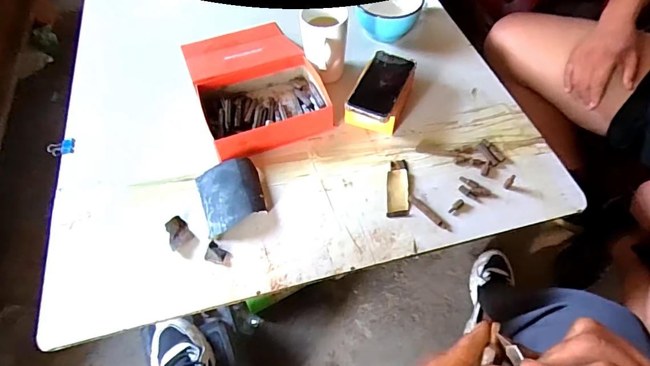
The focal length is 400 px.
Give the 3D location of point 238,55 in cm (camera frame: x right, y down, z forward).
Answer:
(-16.4, -24.4, 75.9)

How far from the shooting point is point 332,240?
578mm

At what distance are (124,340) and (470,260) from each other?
2.756 ft

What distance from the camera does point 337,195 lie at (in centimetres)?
61.8

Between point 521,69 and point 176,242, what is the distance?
773mm

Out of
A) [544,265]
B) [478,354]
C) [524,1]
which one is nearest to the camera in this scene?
[478,354]

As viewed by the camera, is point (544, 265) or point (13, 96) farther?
point (13, 96)

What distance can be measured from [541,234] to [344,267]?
2.277ft

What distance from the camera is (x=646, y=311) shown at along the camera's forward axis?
60.7 cm

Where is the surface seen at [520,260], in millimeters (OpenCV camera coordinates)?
(482, 192, 981)

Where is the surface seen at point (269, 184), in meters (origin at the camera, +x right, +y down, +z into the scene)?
(-0.086, 0.003, 0.622)

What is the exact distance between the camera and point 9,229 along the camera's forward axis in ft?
3.477

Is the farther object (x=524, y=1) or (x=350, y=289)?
(x=524, y=1)

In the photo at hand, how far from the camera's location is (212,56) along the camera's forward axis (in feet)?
2.480

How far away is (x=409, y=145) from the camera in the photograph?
26.35 inches

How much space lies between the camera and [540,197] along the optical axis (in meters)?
0.610

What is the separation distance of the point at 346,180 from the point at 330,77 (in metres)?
0.204

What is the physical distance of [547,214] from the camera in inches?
23.50

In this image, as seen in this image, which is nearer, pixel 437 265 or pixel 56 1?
pixel 437 265

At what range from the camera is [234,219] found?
0.571 meters

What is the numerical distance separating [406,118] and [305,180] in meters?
0.217

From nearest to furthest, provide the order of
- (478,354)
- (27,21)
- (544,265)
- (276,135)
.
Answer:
(478,354), (276,135), (544,265), (27,21)

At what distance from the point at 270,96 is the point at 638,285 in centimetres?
73.1
